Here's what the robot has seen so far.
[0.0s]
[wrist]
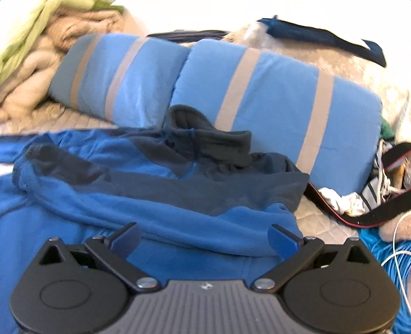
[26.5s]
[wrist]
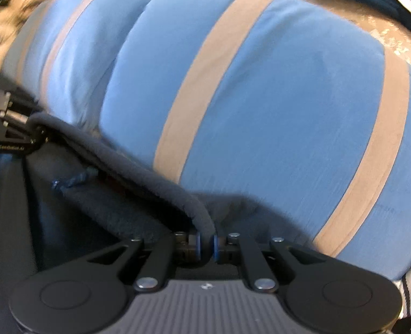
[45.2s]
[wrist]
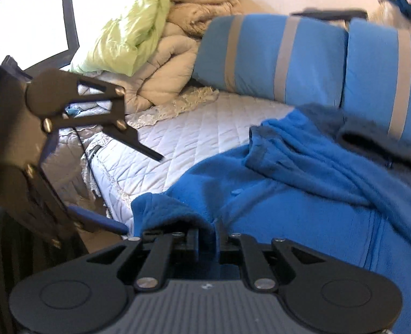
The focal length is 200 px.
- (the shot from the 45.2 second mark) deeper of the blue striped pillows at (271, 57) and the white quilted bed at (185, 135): the blue striped pillows
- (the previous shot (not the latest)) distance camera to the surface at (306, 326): 33 mm
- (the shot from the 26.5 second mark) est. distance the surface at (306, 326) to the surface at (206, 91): 213 mm
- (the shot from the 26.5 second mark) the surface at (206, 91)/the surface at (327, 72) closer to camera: the surface at (327, 72)
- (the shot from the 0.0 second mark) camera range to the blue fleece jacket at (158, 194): 313 mm
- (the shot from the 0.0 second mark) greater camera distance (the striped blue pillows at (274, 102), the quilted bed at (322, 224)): the striped blue pillows
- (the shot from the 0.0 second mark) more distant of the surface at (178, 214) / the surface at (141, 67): the surface at (141, 67)
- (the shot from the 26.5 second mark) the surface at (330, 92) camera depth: 158 mm
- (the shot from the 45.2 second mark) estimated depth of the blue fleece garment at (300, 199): 225 mm
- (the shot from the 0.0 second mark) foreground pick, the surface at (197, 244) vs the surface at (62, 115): the surface at (197, 244)
